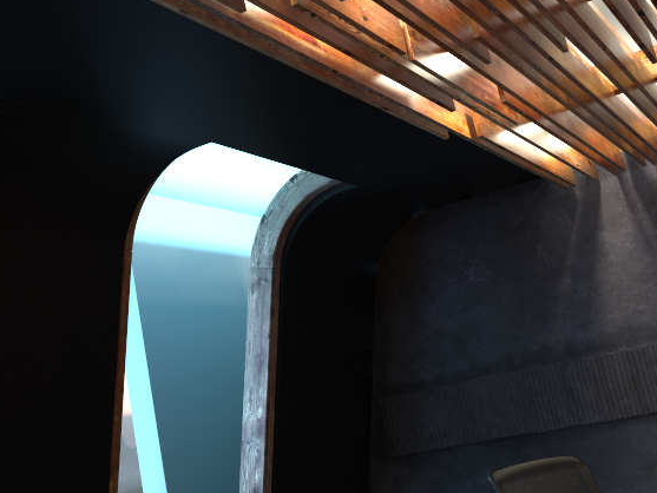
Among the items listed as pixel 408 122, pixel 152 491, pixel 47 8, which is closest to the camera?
pixel 47 8

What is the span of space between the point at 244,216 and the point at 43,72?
5384 millimetres

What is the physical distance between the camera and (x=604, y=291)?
24.9 feet

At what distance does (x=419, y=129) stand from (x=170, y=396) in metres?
2.99

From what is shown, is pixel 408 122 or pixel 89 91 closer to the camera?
pixel 89 91

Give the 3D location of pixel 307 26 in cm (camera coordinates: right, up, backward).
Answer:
(-8, 79, -370)

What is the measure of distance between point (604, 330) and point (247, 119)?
368cm

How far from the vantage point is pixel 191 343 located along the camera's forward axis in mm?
7951

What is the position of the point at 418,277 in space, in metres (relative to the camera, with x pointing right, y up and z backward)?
(0.69, -0.23, -8.20)

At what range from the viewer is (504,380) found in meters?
7.83

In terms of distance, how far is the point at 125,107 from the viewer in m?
4.45

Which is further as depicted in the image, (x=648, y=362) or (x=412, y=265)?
(x=412, y=265)

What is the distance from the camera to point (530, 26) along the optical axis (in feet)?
14.4

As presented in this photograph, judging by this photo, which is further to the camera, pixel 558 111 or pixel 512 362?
pixel 512 362

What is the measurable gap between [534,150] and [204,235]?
9.86 ft

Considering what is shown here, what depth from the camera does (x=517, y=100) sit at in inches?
211

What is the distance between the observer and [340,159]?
19.8 feet

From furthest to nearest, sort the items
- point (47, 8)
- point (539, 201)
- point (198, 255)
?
point (198, 255), point (539, 201), point (47, 8)

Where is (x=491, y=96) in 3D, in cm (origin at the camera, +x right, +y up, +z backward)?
(81, 75, -522)

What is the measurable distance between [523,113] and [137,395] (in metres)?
3.53

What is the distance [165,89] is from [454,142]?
234 centimetres

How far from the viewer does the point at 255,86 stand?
4532mm

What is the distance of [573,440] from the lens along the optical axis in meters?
7.61
